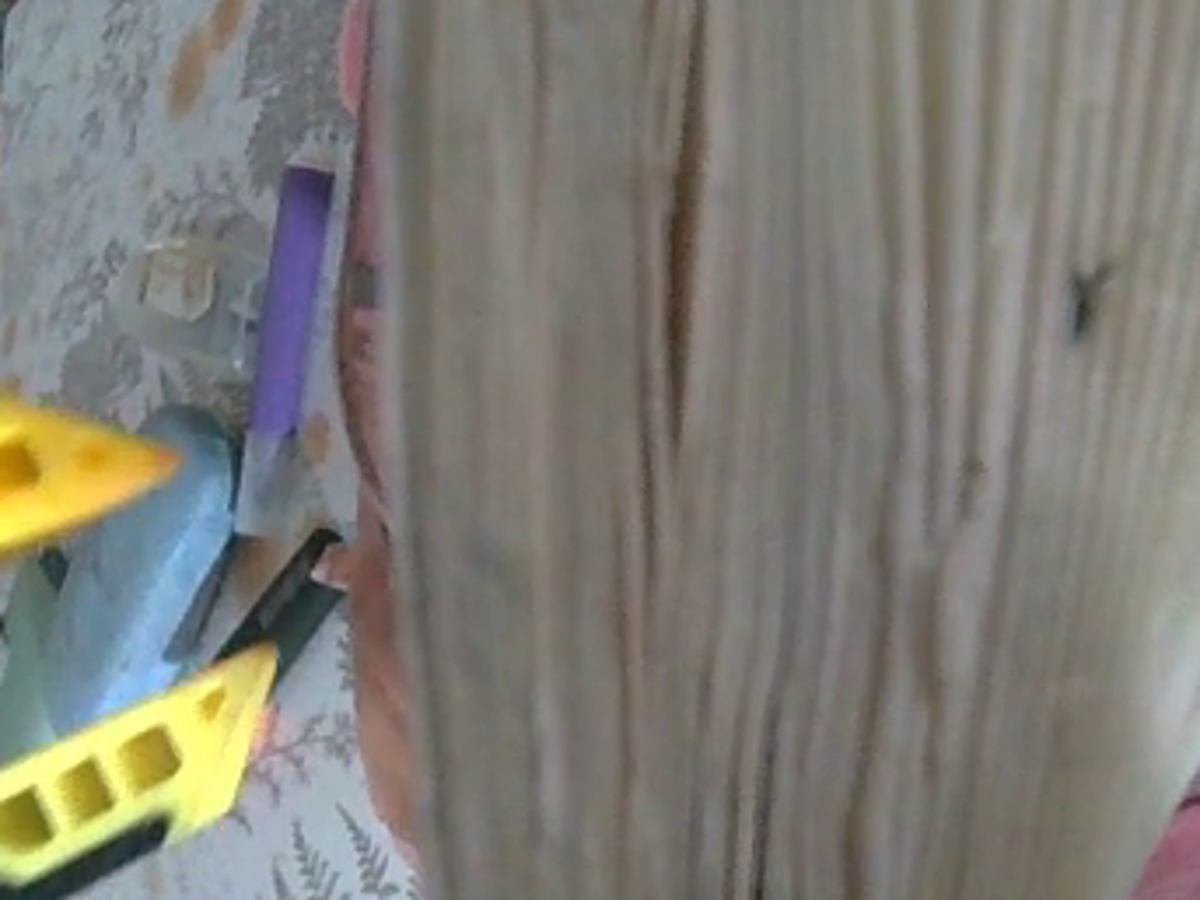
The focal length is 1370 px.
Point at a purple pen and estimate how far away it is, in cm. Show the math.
Position in the image: (302, 201)
Edges: (263, 532), (306, 171)
Span in pixels = √((306 − 263)² + (532 − 171)²) = 364 px
True span ≈ 12.6 cm
Distance from the camera = focal length × true span / span in pixels = 1370 × 12.6 / 364 = 47.4 cm
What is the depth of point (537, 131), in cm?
4.9
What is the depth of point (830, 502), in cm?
5.2
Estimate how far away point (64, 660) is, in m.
0.523
